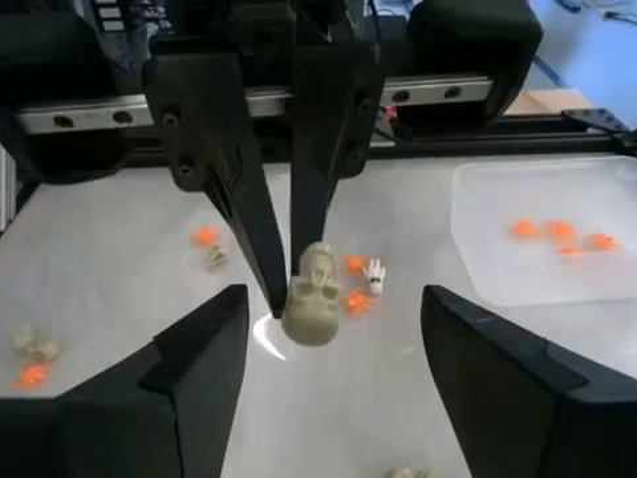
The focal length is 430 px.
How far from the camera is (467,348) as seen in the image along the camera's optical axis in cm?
8.5

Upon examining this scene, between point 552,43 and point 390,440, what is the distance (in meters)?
3.651

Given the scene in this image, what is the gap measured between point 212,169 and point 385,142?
41.8cm

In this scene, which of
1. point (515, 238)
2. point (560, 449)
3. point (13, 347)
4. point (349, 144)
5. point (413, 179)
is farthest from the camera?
point (413, 179)

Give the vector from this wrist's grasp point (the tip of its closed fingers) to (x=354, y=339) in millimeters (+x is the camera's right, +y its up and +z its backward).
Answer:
(22, -63, -239)

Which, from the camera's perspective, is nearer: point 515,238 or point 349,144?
point 349,144

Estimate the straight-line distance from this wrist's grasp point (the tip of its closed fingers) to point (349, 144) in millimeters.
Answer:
70

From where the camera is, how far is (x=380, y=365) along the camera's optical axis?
1.088 feet

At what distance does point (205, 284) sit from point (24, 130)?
0.860 ft

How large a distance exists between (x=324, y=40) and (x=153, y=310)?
0.974ft

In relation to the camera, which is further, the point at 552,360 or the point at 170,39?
the point at 170,39

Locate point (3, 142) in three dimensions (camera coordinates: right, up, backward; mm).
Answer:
(-107, 33, -141)

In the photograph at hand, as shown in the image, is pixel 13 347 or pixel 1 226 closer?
pixel 13 347

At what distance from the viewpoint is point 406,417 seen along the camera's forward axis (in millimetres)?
302

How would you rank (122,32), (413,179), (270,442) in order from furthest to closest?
(122,32)
(413,179)
(270,442)

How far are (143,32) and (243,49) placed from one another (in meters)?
1.657

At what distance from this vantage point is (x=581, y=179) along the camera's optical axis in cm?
44.2

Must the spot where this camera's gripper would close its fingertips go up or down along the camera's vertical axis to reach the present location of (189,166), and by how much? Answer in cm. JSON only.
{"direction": "up", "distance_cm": 4.3}

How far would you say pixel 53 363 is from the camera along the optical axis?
0.334 metres

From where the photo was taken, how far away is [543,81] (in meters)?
2.636

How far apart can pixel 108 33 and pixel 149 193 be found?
4.285ft

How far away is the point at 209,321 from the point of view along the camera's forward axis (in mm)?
82

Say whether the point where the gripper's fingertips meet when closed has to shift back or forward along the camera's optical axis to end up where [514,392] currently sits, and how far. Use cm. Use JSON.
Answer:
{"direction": "back", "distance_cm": 3.8}

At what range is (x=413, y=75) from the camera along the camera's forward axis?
0.160 metres

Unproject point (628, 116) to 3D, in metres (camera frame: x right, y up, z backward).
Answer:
(1.647, 0.653, -2.323)

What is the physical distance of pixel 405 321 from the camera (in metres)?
0.362

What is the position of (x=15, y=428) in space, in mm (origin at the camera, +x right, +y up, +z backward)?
(-24, -15, -33)
